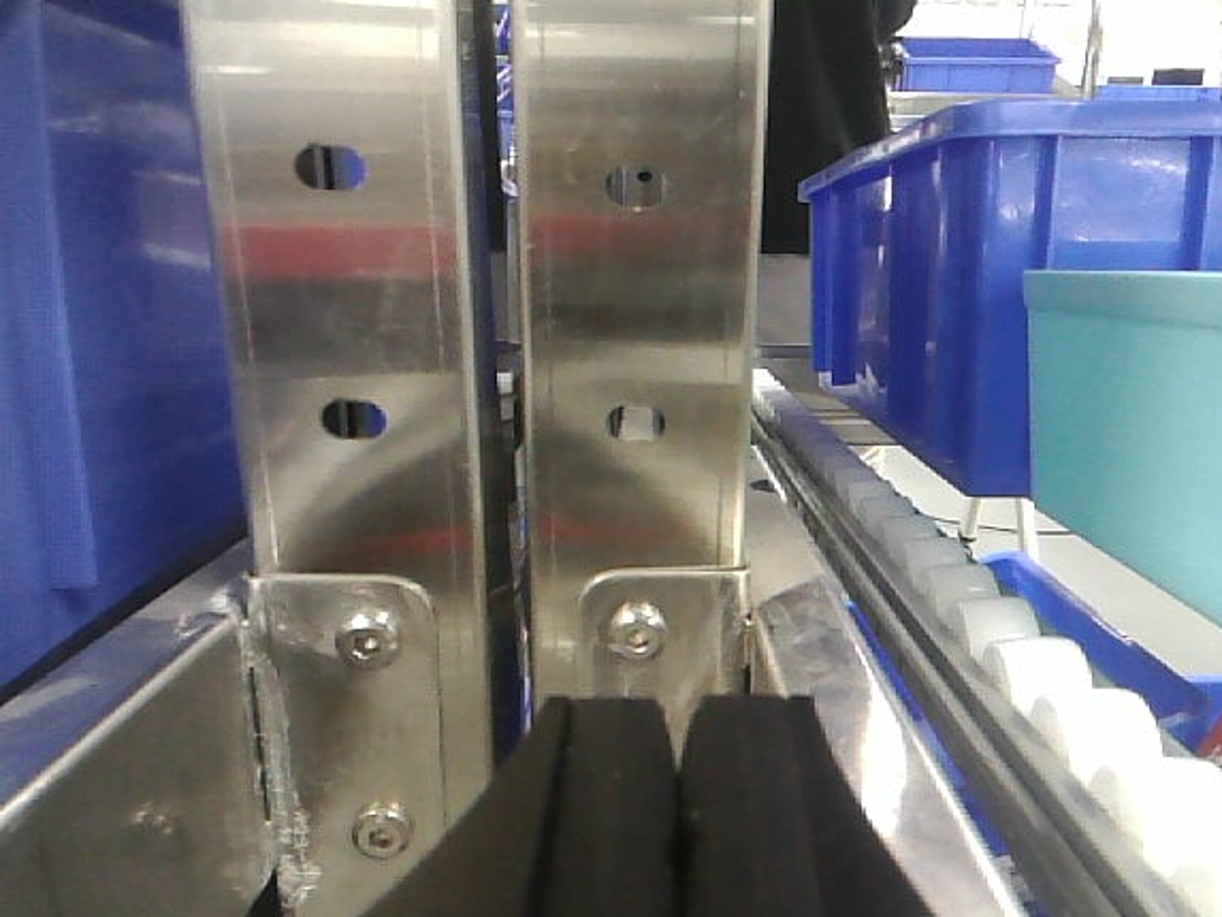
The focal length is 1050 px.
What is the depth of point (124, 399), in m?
0.268
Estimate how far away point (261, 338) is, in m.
0.218
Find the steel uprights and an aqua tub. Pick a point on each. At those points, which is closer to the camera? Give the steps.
Steel uprights: at (642, 320), depth ≈ 22.3 cm
Aqua tub: at (1195, 427), depth ≈ 31.5 cm
Depths: 22.3 < 31.5
Closer: steel uprights
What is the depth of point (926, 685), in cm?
30.4
